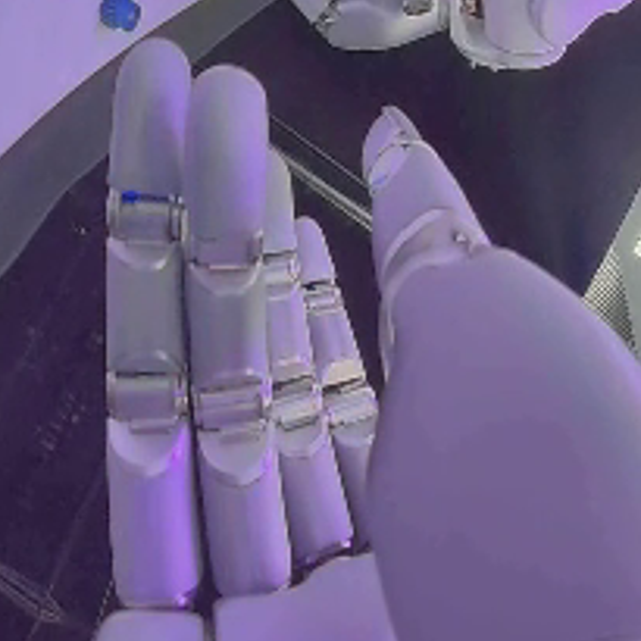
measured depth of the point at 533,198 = 119.4 centimeters
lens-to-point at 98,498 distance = 67.7 centimeters
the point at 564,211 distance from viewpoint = 119.5 centimeters
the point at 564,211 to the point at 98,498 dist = 139.4 centimeters
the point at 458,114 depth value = 111.9 centimeters
